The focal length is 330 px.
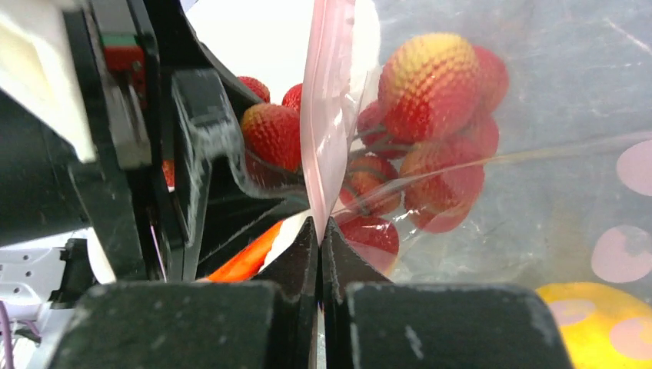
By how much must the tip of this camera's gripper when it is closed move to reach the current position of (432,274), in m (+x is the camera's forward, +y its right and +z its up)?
(0.159, 0.102, -0.065)

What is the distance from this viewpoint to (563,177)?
0.901 ft

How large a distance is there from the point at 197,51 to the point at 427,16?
33.9cm

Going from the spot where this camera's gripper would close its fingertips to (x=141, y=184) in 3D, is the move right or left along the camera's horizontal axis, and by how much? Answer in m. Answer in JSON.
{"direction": "left", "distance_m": 0.055}

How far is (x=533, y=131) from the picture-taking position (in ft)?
0.967

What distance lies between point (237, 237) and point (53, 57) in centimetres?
9.5

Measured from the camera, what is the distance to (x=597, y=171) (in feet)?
0.864

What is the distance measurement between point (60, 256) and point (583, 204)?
22.09 inches

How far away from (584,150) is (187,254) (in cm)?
31.0

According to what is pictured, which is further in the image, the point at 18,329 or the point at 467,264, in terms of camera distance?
the point at 18,329

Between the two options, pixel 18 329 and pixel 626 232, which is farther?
pixel 18 329

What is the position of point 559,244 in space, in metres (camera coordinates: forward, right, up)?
(0.264, 0.188, -0.047)

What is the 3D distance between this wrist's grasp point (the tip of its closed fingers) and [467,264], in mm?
202

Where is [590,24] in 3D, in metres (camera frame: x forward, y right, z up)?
(0.293, 0.237, 0.143)

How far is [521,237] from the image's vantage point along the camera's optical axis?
10.99 inches

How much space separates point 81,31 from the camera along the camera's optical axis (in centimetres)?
7.3

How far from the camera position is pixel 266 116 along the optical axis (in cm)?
15.2

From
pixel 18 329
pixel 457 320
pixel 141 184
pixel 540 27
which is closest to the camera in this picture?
pixel 457 320

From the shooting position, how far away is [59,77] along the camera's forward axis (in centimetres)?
7.1

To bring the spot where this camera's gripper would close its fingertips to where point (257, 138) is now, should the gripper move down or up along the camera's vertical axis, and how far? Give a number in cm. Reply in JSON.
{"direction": "up", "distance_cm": 3.8}

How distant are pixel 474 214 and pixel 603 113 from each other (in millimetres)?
130

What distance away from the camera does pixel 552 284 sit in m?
0.260

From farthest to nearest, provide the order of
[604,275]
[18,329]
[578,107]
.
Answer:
[18,329]
[578,107]
[604,275]

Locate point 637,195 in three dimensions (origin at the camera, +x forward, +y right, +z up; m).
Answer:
(0.247, 0.235, -0.007)

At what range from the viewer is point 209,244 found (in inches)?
5.40

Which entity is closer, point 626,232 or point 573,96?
point 626,232

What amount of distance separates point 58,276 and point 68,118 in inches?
17.39
